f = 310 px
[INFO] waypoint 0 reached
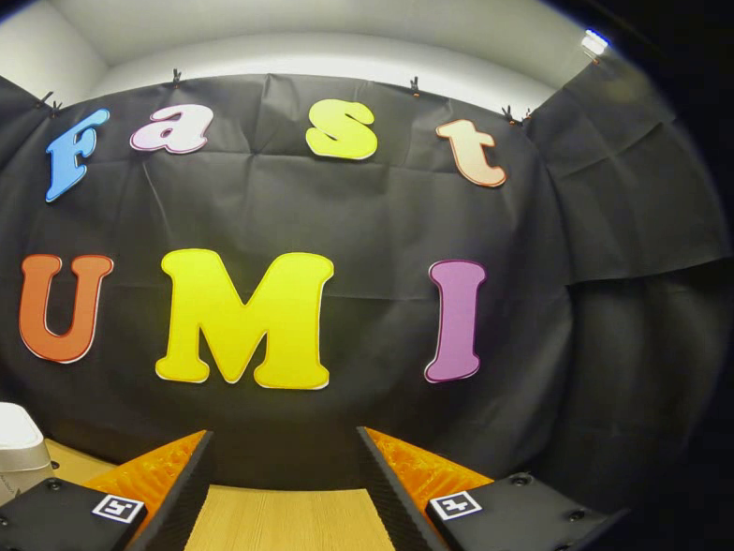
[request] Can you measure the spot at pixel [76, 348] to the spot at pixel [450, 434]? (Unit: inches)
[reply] roughly 36.3 inches
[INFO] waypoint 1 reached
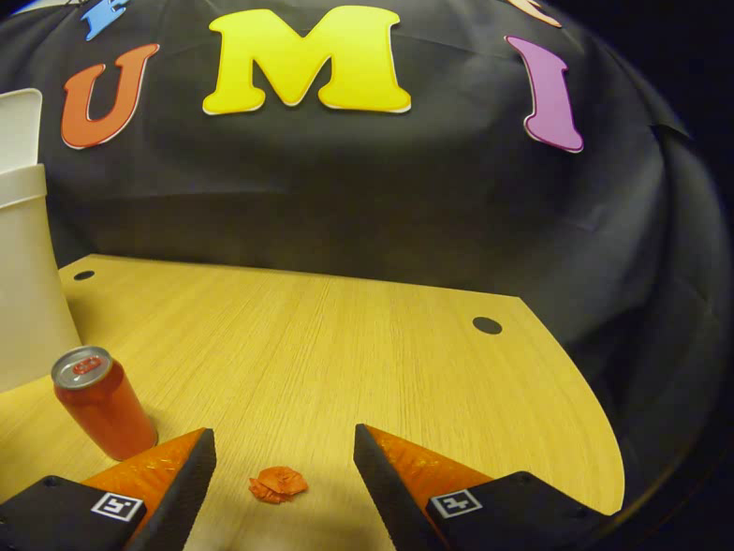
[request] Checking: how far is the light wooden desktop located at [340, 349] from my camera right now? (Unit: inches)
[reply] roughly 15.1 inches
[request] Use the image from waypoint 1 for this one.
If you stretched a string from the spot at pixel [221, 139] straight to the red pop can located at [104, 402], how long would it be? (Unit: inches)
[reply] roughly 19.2 inches
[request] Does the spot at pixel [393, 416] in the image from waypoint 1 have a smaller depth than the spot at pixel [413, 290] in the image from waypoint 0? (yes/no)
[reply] yes
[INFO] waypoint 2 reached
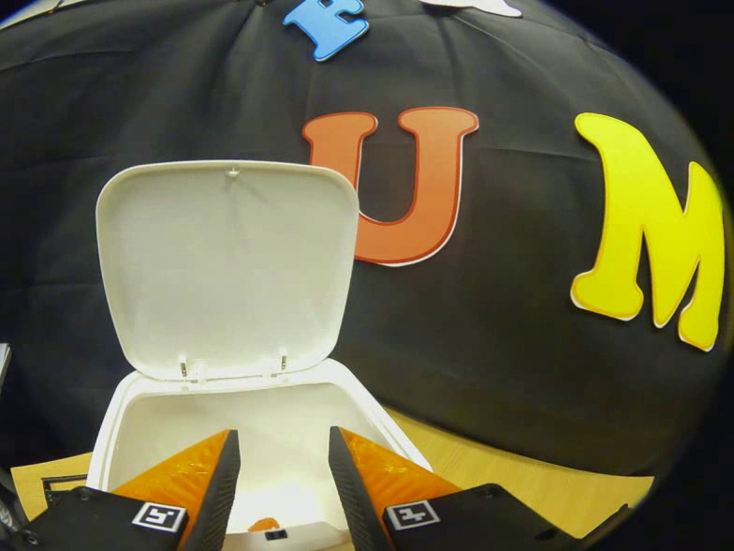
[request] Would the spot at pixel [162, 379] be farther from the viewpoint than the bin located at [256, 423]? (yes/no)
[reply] no
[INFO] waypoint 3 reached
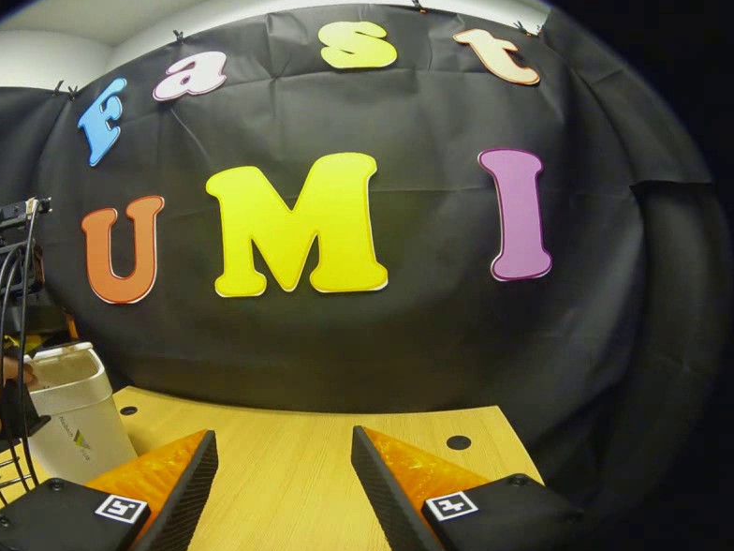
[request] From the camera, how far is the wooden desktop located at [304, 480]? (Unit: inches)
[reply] roughly 16.3 inches
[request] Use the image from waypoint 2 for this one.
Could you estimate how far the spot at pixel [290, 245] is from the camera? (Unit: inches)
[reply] roughly 8.5 inches
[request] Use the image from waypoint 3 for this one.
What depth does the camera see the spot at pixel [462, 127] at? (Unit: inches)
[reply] roughly 22.0 inches
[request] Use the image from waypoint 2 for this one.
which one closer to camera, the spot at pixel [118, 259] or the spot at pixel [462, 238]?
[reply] the spot at pixel [118, 259]
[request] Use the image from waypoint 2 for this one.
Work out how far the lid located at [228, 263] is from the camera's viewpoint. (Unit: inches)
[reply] roughly 7.8 inches
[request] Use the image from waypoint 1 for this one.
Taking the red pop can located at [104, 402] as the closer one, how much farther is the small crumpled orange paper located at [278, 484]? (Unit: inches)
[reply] roughly 1.9 inches
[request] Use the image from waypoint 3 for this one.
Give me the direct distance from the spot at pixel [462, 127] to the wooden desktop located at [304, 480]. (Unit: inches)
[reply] roughly 33.6 inches
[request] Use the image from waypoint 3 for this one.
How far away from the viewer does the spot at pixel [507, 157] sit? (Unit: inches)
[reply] roughly 21.7 inches
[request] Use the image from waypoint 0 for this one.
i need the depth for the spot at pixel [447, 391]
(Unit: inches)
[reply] roughly 24.8 inches
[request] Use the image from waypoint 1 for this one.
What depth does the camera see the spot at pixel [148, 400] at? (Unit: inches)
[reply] roughly 8.9 inches
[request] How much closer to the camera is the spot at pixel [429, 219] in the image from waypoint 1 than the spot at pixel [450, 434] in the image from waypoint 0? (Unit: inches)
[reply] 4.2 inches
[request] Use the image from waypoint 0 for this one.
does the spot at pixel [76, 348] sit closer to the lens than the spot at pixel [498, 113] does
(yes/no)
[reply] yes
